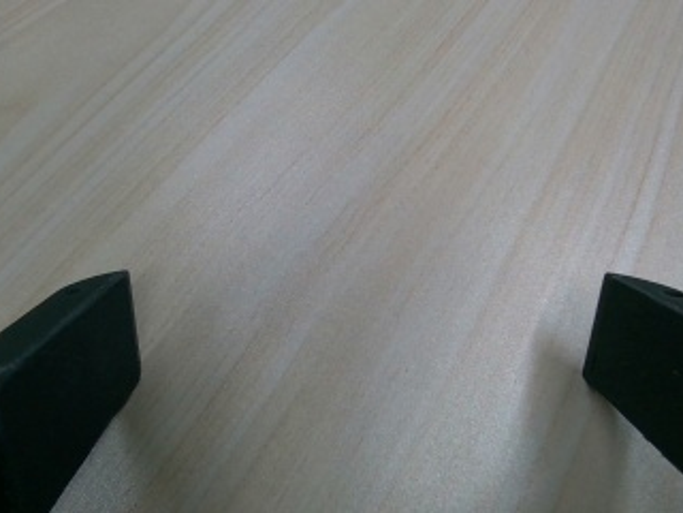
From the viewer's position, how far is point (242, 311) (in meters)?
0.101

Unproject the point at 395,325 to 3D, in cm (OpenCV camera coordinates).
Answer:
(1.2, 1.5, 10.2)

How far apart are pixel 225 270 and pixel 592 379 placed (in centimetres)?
8.2

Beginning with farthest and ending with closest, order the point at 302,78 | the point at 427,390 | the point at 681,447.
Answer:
the point at 302,78 > the point at 427,390 > the point at 681,447

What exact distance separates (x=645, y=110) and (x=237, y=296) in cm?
12.4

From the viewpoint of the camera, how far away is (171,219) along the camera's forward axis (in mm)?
111

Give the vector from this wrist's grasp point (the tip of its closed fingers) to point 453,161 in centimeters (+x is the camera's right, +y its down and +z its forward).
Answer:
(2.4, -3.1, 1.0)

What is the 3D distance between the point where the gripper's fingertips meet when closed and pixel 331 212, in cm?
1.9

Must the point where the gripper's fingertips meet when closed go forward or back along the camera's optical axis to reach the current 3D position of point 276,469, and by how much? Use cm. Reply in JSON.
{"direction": "back", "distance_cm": 2.5}

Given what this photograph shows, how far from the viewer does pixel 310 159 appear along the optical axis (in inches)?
4.75

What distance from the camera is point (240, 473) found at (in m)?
0.087

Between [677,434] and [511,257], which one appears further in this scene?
[511,257]

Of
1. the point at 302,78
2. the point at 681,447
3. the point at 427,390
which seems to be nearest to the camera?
the point at 681,447

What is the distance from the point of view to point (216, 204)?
113 mm

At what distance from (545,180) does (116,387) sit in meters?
0.109

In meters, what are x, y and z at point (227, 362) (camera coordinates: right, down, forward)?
(-0.024, 0.022, 0.096)

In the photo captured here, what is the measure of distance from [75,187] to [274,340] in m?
0.066

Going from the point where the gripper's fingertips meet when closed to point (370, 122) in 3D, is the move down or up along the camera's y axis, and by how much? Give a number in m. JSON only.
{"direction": "up", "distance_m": 0.043}

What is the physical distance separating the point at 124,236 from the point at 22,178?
0.034m

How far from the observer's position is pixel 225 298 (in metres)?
0.102

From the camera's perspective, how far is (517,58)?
5.57 inches

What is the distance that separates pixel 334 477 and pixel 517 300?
0.181 ft

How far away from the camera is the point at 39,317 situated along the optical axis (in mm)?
64

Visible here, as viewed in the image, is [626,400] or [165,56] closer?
[626,400]

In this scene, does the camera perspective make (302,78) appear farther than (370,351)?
Yes

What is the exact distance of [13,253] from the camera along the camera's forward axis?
0.104 metres

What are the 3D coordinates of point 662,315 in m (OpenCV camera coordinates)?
(0.049, 0.009, 0.073)
